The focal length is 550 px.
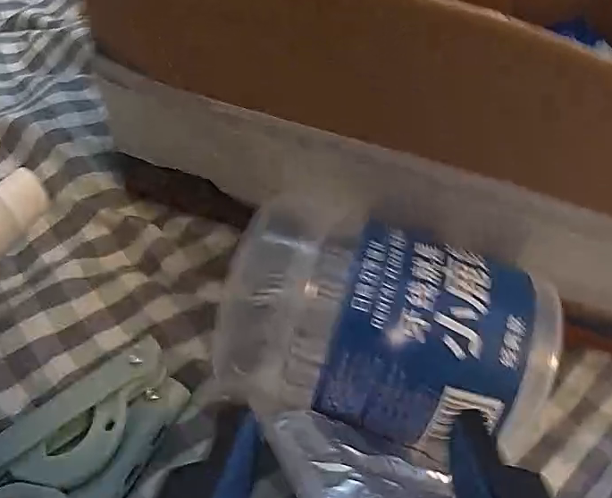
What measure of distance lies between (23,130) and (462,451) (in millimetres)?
217

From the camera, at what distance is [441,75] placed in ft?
0.41

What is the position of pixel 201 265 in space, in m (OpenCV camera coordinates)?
(-0.038, 0.006, 0.200)

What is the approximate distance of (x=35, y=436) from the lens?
0.452ft

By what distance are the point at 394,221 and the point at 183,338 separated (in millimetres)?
78

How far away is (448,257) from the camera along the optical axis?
147 mm

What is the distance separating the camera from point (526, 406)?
0.13 metres

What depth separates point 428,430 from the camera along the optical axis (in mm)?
132

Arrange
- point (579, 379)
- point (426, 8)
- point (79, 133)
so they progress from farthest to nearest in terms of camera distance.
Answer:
1. point (79, 133)
2. point (579, 379)
3. point (426, 8)

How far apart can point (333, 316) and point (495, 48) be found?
0.244ft

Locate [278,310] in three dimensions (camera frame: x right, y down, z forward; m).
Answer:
(-0.007, 0.015, 0.135)

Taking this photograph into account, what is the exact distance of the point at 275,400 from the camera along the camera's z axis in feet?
0.46

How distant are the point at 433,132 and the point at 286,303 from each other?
5.7 centimetres

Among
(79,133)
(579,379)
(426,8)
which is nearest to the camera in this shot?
(426,8)

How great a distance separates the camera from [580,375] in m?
0.18

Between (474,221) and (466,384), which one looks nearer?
(466,384)

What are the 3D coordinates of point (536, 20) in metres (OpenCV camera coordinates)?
(0.125, -0.129, 0.268)

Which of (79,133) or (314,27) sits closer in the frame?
(314,27)

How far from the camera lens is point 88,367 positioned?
16.2 centimetres

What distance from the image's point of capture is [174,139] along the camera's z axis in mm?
180

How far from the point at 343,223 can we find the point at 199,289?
68 mm

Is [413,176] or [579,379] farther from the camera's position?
[579,379]
